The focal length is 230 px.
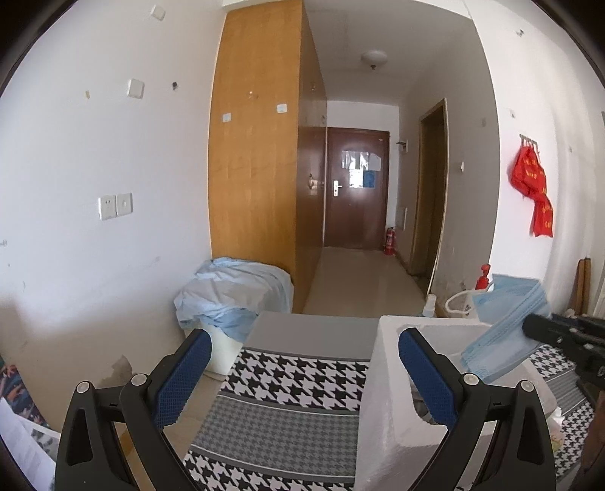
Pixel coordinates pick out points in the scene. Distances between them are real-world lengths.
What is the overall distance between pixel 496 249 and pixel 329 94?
321.1cm

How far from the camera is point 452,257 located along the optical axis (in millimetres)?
1687

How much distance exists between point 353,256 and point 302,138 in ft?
7.88

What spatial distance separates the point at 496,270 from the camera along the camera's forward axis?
1.15 metres

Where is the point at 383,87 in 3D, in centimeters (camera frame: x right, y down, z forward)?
(109.7, -243.0, 239.8)

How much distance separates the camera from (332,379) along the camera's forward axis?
36.2 centimetres

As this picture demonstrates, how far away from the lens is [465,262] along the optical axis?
146.1 centimetres

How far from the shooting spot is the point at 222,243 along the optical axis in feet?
4.90

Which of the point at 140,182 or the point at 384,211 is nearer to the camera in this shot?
the point at 140,182

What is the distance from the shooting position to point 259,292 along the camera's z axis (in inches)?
46.53

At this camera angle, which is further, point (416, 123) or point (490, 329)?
point (416, 123)

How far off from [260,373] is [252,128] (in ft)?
4.40

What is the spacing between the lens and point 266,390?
333 millimetres

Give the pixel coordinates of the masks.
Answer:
(507,325)

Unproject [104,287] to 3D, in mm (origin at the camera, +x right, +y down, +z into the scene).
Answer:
(-778, 97, 656)

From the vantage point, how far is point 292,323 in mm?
529

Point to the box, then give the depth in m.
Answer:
(382, 378), 0.191 m

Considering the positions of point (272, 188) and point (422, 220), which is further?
point (422, 220)

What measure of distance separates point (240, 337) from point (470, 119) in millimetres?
2141
